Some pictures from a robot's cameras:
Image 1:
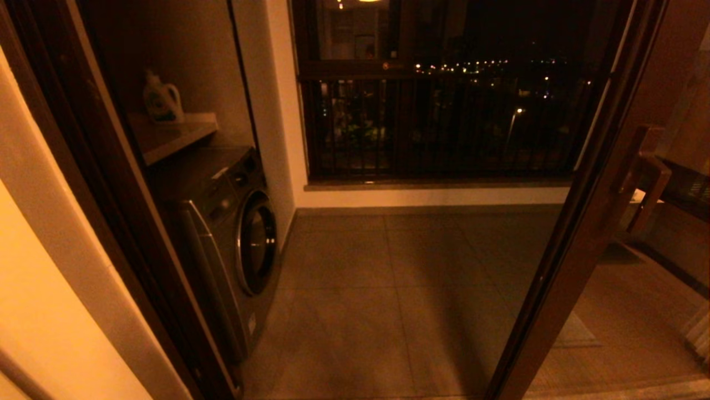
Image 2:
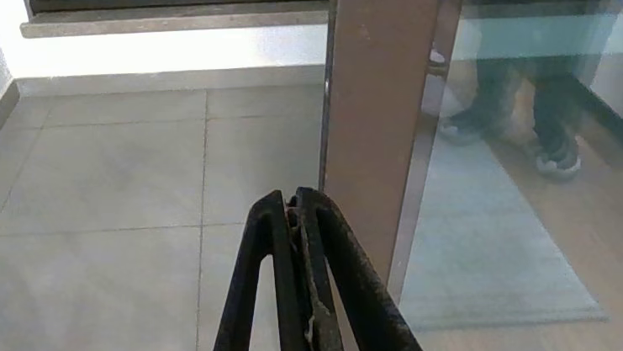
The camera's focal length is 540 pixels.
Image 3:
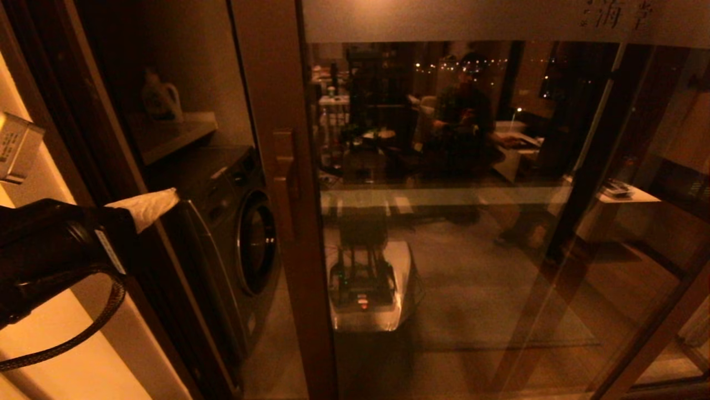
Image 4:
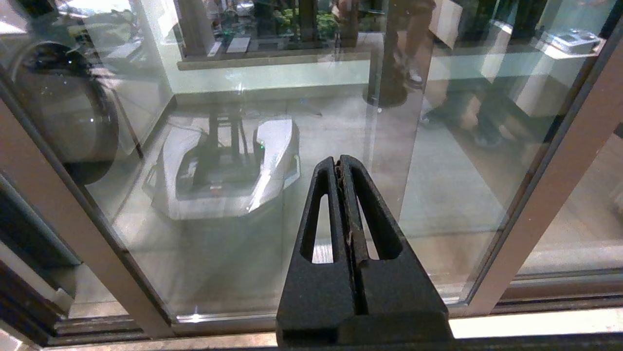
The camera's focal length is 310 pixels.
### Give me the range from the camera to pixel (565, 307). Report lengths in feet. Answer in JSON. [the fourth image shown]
{"result_ft": 3.2}

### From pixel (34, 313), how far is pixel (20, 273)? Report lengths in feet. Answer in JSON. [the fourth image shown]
{"result_ft": 0.4}

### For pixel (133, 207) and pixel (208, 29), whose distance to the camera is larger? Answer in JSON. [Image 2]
{"result": "pixel (208, 29)"}

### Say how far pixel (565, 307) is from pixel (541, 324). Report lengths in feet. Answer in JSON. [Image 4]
{"result_ft": 0.4}

